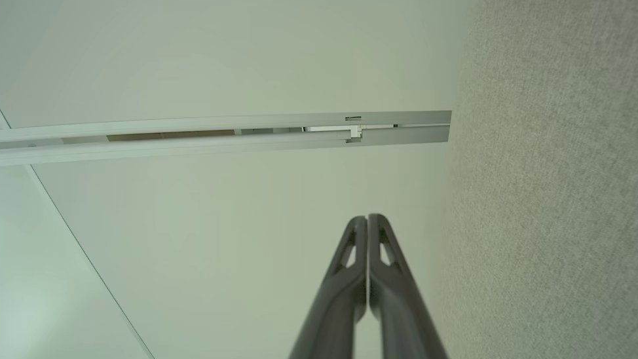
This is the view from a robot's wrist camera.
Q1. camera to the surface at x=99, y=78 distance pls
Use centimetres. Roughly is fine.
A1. About 73 cm.

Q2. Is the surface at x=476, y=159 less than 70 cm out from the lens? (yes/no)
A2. yes

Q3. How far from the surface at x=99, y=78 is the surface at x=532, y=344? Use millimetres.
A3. Close to 860 mm.

